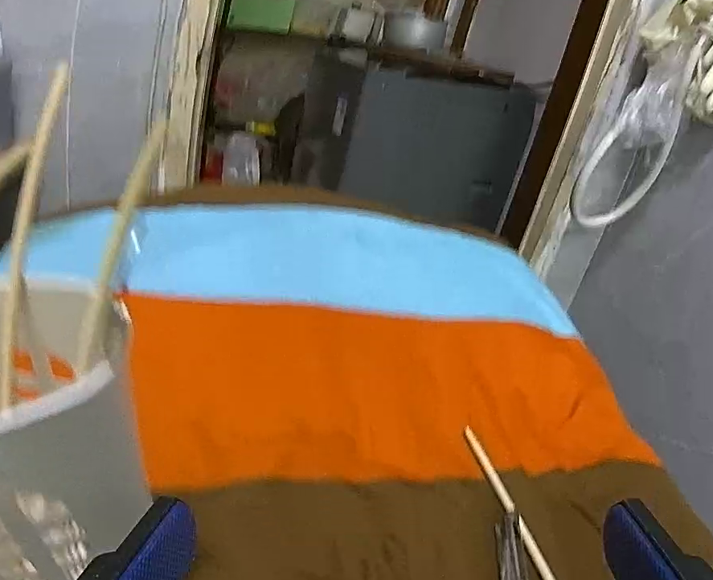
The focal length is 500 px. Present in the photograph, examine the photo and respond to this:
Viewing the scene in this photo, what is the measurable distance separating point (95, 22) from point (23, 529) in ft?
2.368

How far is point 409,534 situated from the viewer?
218 millimetres

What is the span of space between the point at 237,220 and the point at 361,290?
0.141 m

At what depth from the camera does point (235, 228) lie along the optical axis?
1.413 feet

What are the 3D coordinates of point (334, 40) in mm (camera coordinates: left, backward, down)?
(101, -1763, -977)

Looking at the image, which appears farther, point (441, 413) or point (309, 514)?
point (441, 413)

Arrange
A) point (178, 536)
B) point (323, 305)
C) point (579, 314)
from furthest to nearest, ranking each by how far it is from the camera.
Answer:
point (579, 314) → point (323, 305) → point (178, 536)

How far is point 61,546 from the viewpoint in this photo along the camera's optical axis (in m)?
0.121

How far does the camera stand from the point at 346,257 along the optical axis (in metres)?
0.432

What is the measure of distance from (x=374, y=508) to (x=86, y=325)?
0.163m

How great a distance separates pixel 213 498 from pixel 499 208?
1.294 m

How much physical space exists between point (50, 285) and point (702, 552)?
14.81 inches

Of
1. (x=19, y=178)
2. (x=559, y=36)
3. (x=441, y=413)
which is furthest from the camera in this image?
(x=559, y=36)

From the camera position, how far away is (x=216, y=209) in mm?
462

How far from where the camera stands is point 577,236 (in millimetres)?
954

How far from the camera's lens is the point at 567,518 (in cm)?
23.9

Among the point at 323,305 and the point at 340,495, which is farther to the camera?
the point at 323,305

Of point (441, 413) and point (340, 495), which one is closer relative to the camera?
point (340, 495)

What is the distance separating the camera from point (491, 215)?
1374 mm

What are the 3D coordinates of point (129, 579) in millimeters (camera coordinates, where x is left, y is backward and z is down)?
(44, -74, 52)

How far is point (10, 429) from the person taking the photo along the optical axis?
0.092m

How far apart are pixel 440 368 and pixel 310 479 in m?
0.136

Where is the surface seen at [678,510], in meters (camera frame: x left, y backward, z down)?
(-0.222, -0.263, 0.146)
